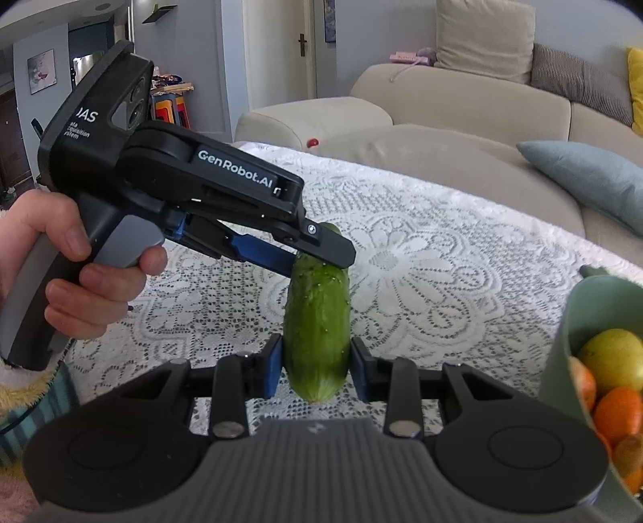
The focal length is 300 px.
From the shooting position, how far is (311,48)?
2.405m

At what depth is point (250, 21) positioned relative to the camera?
1811mm

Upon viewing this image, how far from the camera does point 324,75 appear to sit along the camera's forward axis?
252.9cm

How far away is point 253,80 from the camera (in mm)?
2159

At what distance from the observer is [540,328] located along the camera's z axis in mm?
219

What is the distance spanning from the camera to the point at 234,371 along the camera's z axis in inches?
3.20

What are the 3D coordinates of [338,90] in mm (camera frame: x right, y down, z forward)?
(118, -1032, 1503)

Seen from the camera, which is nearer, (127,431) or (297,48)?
(127,431)

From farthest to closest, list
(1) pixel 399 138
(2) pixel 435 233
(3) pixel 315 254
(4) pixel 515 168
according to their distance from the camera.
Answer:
(1) pixel 399 138, (4) pixel 515 168, (2) pixel 435 233, (3) pixel 315 254

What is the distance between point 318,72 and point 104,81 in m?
3.114

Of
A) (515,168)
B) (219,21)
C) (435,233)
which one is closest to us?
(435,233)

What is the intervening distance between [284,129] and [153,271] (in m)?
0.791

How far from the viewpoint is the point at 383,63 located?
124.8 centimetres

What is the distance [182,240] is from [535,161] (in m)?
0.768

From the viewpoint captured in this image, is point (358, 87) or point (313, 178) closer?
point (313, 178)

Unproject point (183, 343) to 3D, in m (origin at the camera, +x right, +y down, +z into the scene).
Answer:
(-0.112, 0.060, 0.229)

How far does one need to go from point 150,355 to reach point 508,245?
0.419 metres

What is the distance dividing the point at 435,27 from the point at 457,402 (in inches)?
61.75

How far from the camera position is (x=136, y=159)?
0.100m

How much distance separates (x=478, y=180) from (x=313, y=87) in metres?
2.766

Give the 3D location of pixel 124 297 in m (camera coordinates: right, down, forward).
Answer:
(-0.103, 0.014, 0.137)

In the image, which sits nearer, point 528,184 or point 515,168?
point 528,184

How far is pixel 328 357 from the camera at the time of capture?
12.5 centimetres
